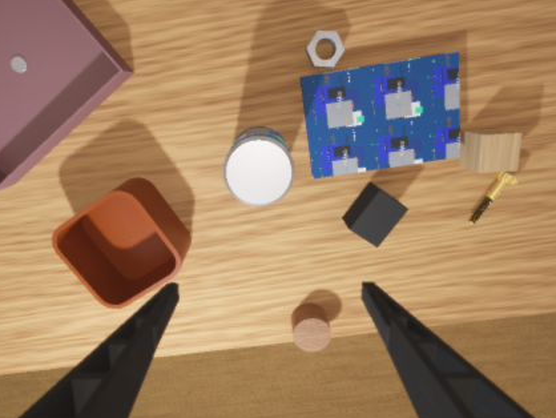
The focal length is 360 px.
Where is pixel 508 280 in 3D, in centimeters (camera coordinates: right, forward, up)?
(32.9, 54.3, -10.0)

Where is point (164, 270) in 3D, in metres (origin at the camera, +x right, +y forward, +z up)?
(-0.151, 0.474, -0.080)

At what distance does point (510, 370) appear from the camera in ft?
5.085

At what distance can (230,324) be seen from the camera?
0.549 meters

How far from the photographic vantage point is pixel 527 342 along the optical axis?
1.510 m

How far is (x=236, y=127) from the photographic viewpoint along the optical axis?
0.457m

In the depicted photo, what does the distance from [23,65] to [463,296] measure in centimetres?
66.6

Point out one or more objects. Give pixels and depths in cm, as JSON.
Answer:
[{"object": "cylinder", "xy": [310, 326], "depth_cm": 51.1}, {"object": "can", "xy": [258, 167], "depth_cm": 36.3}, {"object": "book", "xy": [383, 115], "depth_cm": 44.1}, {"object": "bolt", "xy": [494, 193], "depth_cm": 48.0}, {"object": "nut", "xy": [335, 49], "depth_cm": 41.6}, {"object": "block", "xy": [490, 151], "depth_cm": 43.5}]

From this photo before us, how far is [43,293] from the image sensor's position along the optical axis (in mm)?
520

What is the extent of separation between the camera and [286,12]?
1.368 ft

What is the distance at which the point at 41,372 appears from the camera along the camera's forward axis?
146.9 centimetres

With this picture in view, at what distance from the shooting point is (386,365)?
1.520m
